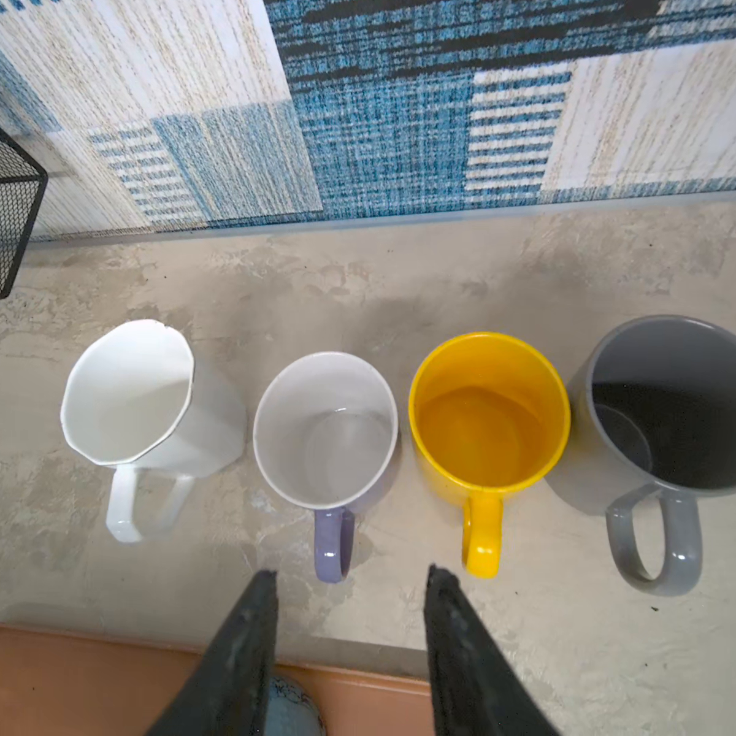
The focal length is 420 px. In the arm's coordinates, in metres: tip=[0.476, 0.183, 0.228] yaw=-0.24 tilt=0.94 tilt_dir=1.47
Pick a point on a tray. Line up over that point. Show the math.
Tray: pixel (56, 689)
Going straight down, the gripper lands at: (405, 589)
Gap right in the image: about -0.246 m
Gap up in the image: about -0.057 m
Image right, in the arm's axes = (cos(yaw), sin(yaw)) = (cos(-0.24), sin(-0.24)) = (0.971, -0.238)
Image up, in the arm's axes = (-sin(yaw), cos(yaw)) = (0.238, 0.971)
Move = gap right * image right + gap up * image up = -0.246 * (0.971, -0.238) + (-0.057) * (0.238, 0.971) = (-0.252, 0.003) m
New position = tip + move = (0.476, 0.183) + (-0.252, 0.003) = (0.224, 0.186) m
Distance to move = sqrt((-0.252)^2 + 0.003^2) = 0.252 m
Lined up already (within 0.02 m)? 0.252 >= 0.02, so no
